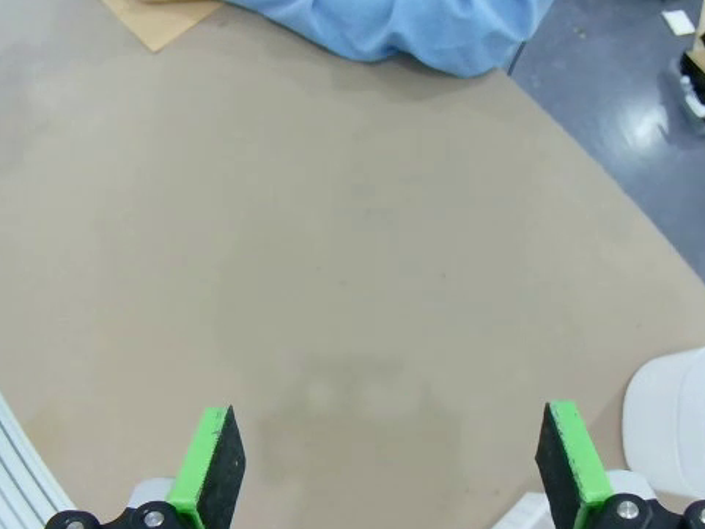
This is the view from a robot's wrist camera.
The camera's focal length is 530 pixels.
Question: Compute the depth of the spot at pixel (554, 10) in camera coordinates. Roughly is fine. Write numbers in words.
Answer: one hundred sixty-six centimetres

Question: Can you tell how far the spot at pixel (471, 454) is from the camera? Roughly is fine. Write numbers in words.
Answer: forty-three centimetres

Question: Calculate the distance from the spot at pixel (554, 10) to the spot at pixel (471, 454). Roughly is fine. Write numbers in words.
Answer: one hundred seventy-four centimetres

